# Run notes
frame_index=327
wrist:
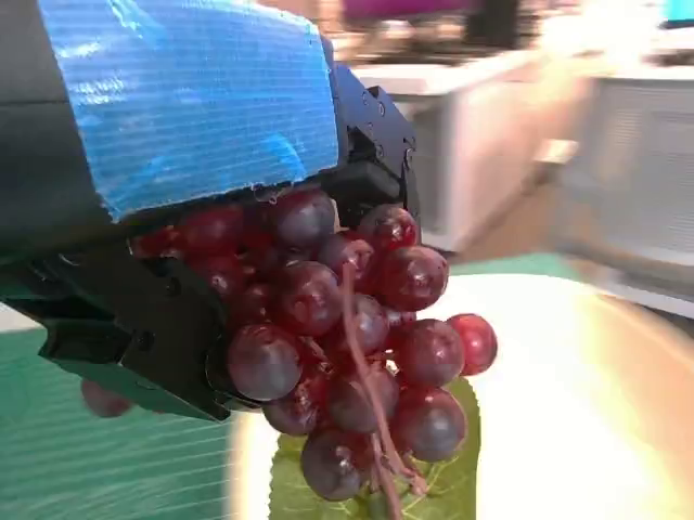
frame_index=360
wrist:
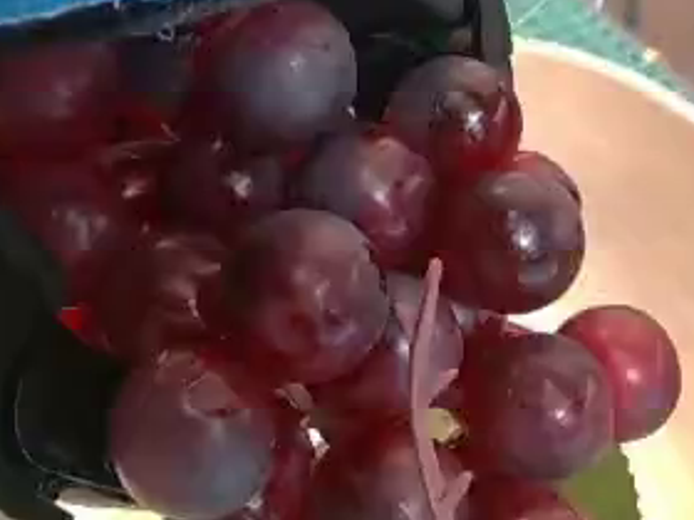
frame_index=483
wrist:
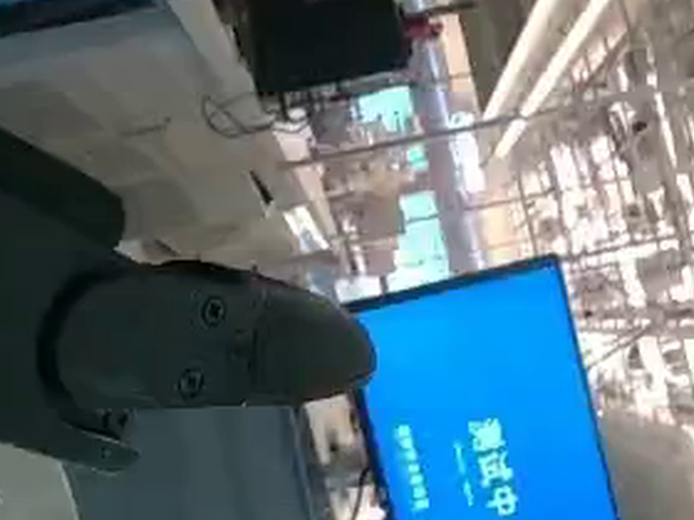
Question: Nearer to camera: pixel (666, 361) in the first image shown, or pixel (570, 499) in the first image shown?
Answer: Pixel (570, 499) in the first image shown

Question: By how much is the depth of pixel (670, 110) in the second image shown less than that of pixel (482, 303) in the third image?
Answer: 116.5 centimeters

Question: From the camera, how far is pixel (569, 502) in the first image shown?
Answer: Around 20.9 centimeters

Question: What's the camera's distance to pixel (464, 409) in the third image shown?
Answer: Around 142.9 centimeters

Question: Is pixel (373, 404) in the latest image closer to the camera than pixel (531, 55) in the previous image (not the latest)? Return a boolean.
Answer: False

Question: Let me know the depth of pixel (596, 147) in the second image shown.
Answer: Around 27.6 centimeters

